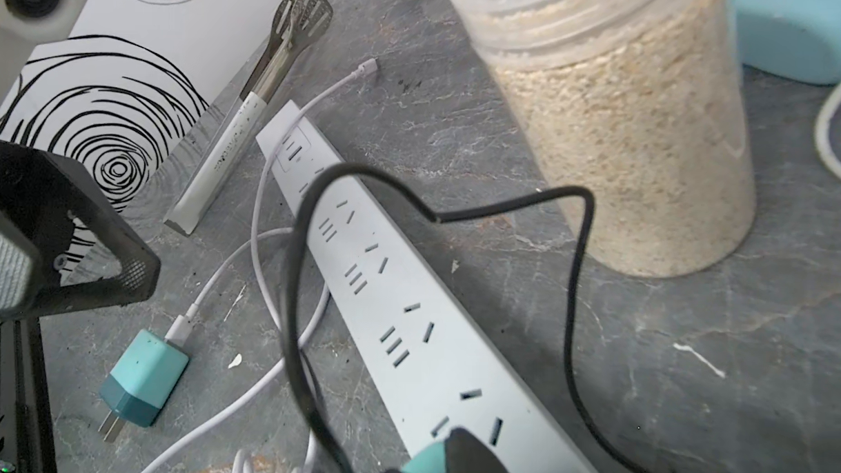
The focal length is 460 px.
Operator: If a laser dot intended for the white power strip at (444, 380) fell on the teal charger cube at (141, 380), would the dot be off to the right or left of where it should be?
Robot: left
Operator: If the gripper always grabs whichever remaining object is closest to the camera, would it grab the teal charger cube at (141, 380) later than the white power strip at (444, 380)?
Robot: yes
Operator: If you stood in front of the camera, facing it, which way, right or left, would you turn your head to look straight at the small blue case at (822, 4)?
Robot: left
Operator: If the aim is to nudge the white power strip at (444, 380) so it ends up nearer the teal charger cube at (141, 380), should the gripper contact the white power strip at (444, 380) on its right or left side from the camera's perspective?
Robot: right
Operator: Would pulling the small blue case at (822, 4) to the left bring it closer to the centre of the photo?
Robot: yes
